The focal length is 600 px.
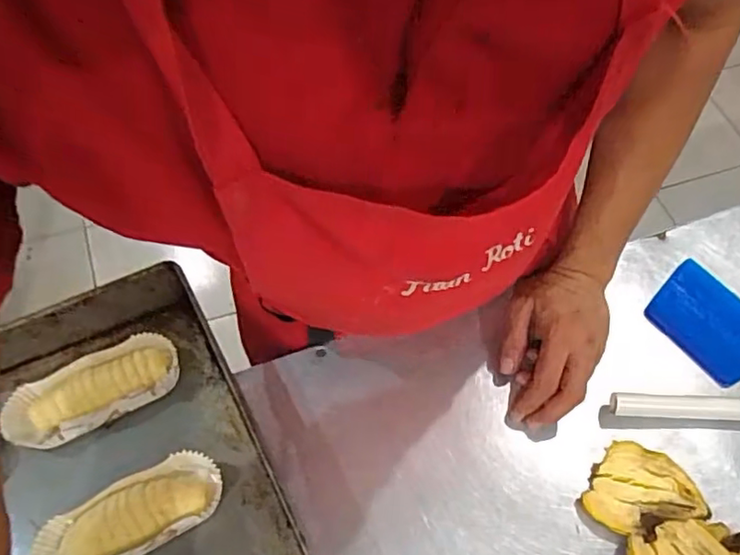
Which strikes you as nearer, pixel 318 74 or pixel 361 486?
pixel 318 74

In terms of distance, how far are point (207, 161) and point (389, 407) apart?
1.199ft

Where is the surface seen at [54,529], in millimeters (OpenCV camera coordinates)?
(-253, 206, 486)

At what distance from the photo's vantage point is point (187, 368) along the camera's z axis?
583mm

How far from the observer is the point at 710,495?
497 mm

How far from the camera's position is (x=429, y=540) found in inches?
19.26

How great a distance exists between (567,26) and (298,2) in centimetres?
12.1

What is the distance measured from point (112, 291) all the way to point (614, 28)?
18.18 inches

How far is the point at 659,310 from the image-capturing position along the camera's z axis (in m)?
0.603

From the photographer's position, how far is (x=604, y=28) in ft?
0.886

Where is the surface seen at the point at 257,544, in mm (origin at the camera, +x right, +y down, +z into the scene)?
(-93, 225, 489)

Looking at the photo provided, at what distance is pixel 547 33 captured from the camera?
0.870 feet

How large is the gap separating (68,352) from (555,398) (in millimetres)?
448

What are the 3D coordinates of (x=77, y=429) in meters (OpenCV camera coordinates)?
(-0.251, 0.135, 0.532)

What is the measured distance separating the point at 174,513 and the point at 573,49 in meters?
0.432

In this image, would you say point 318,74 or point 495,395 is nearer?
point 318,74

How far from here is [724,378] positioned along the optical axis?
22.17 inches

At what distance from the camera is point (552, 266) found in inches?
22.09

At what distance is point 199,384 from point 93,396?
89 mm

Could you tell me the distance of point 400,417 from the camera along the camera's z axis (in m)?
0.554

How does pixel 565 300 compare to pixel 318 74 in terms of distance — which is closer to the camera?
pixel 318 74
